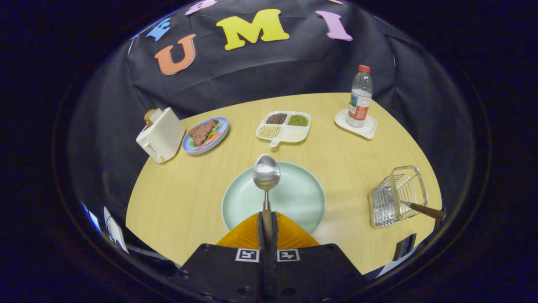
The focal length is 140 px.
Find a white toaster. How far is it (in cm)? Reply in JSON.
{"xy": [159, 138], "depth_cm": 34.7}
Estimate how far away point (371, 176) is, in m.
0.241
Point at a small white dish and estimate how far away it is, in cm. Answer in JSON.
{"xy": [367, 131], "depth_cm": 33.5}
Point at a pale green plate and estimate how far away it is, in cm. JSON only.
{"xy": [297, 200], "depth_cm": 24.0}
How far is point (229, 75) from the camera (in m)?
0.591
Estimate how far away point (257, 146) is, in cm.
38.1
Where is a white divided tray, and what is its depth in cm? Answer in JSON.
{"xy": [292, 134], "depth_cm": 37.6}
